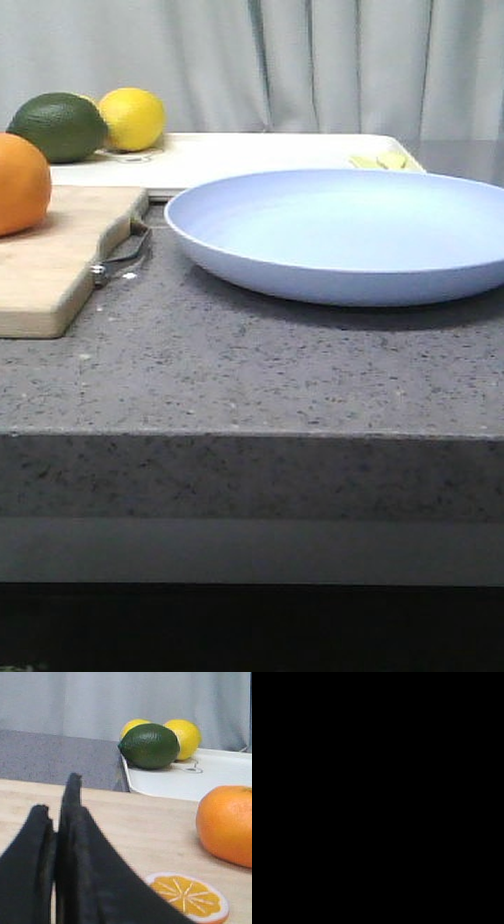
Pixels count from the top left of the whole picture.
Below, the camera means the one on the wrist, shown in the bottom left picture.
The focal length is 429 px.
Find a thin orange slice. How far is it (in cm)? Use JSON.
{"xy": [187, 897], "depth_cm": 29.1}
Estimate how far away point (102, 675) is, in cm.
78.1
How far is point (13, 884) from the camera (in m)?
0.077
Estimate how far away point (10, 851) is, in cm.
9.2
